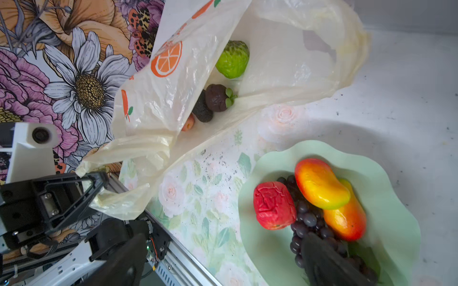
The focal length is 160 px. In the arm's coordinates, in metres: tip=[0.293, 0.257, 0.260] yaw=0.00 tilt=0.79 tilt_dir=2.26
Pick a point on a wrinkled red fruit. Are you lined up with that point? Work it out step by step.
Wrinkled red fruit: at (272, 200)
Going straight down, the gripper lands at: (284, 198)
Offset right in the image ≈ -0.017 m
Offset up in the image ≈ -0.003 m
Image right, in the arm's axes = (cos(yaw), sin(yaw)) = (cos(0.00), sin(0.00)) = (1.000, 0.000)
Image up, in the arm's axes = (-sin(yaw), cos(yaw)) = (0.000, 1.000)
Move = offset right * image right + offset up * image up = -0.017 * (1.000, 0.000) + (-0.003) * (0.000, 1.000) = (-0.017, -0.003) m
Target = tip + move = (0.293, 0.257) + (-0.017, -0.003) = (0.276, 0.254) m
Distance to move = sqrt((-0.017)^2 + (-0.003)^2) = 0.017 m
Lined up (within 0.02 m)? 0.017 < 0.02, so yes
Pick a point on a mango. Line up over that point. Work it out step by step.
Mango: at (347, 221)
Going straight down, the gripper lands at: (284, 198)
Offset right in the image ≈ 0.077 m
Offset up in the image ≈ -0.025 m
Image right, in the arm's axes = (cos(yaw), sin(yaw)) = (cos(0.00), sin(0.00)) = (1.000, 0.000)
Image up, in the arm's axes = (-sin(yaw), cos(yaw)) = (0.000, 1.000)
Move = offset right * image right + offset up * image up = 0.077 * (1.000, 0.000) + (-0.025) * (0.000, 1.000) = (0.077, -0.025) m
Target = tip + move = (0.293, 0.257) + (0.077, -0.025) = (0.370, 0.232) m
Distance to move = sqrt(0.077^2 + (-0.025)^2) = 0.081 m
Lined up before the move (within 0.02 m)? 0.081 >= 0.02, so no
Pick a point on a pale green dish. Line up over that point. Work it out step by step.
Pale green dish: at (388, 246)
Going straight down, the gripper lands at: (284, 198)
Offset right in the image ≈ 0.117 m
Offset up in the image ≈ -0.048 m
Image right, in the arm's axes = (cos(yaw), sin(yaw)) = (cos(0.00), sin(0.00)) = (1.000, 0.000)
Image up, in the arm's axes = (-sin(yaw), cos(yaw)) = (0.000, 1.000)
Move = offset right * image right + offset up * image up = 0.117 * (1.000, 0.000) + (-0.048) * (0.000, 1.000) = (0.117, -0.048) m
Target = tip + move = (0.293, 0.257) + (0.117, -0.048) = (0.410, 0.209) m
Distance to move = sqrt(0.117^2 + (-0.048)^2) = 0.126 m
Lined up before the move (within 0.02 m)? 0.126 >= 0.02, so no
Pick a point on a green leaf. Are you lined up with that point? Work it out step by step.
Green leaf: at (223, 235)
Going straight down, the gripper lands at: (284, 198)
Offset right in the image ≈ -0.155 m
Offset up in the image ≈ -0.101 m
Image right, in the arm's axes = (cos(yaw), sin(yaw)) = (cos(0.00), sin(0.00)) = (1.000, 0.000)
Image up, in the arm's axes = (-sin(yaw), cos(yaw)) = (0.000, 1.000)
Move = offset right * image right + offset up * image up = -0.155 * (1.000, 0.000) + (-0.101) * (0.000, 1.000) = (-0.155, -0.101) m
Target = tip + move = (0.293, 0.257) + (-0.155, -0.101) = (0.138, 0.156) m
Distance to move = sqrt((-0.155)^2 + (-0.101)^2) = 0.185 m
Lined up (within 0.02 m)? 0.185 >= 0.02, so no
